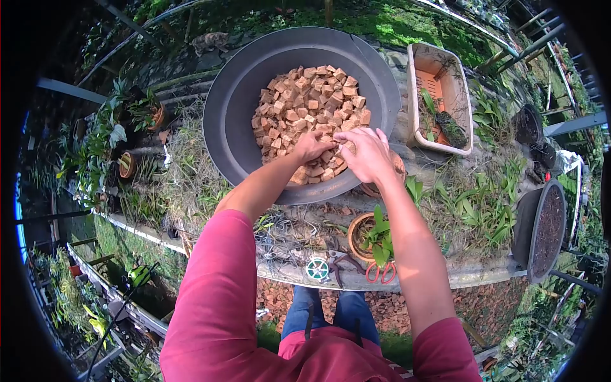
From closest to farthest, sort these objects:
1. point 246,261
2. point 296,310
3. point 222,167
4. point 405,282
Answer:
point 246,261, point 405,282, point 222,167, point 296,310

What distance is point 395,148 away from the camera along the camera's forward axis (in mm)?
689

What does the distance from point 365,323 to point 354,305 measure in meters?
0.113

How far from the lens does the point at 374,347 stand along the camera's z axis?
460 mm

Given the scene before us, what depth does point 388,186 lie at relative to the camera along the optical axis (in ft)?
1.102

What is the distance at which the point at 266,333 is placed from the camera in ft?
4.226

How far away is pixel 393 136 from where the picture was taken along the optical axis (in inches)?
27.60

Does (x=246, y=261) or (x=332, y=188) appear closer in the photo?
(x=246, y=261)

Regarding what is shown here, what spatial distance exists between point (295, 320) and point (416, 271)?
513 millimetres

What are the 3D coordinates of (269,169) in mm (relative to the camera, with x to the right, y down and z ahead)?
(-88, -47, 353)

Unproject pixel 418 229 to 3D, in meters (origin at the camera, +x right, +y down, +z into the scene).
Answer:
(0.171, 0.058, 0.296)

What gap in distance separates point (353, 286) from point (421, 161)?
55.7 cm

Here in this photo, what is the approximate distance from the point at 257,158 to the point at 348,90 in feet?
1.151

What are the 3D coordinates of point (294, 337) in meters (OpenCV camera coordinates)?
(-0.070, 0.451, 0.499)

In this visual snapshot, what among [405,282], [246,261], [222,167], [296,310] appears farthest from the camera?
[296,310]

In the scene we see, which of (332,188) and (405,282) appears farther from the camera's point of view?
(332,188)

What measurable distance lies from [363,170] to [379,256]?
259 mm

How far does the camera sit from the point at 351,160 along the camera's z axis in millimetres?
380

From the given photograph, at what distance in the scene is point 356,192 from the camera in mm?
715

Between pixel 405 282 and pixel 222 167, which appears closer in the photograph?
pixel 405 282

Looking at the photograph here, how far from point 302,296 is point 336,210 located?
0.391m

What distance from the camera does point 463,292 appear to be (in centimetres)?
117.2

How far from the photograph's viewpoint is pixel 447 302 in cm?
22.5
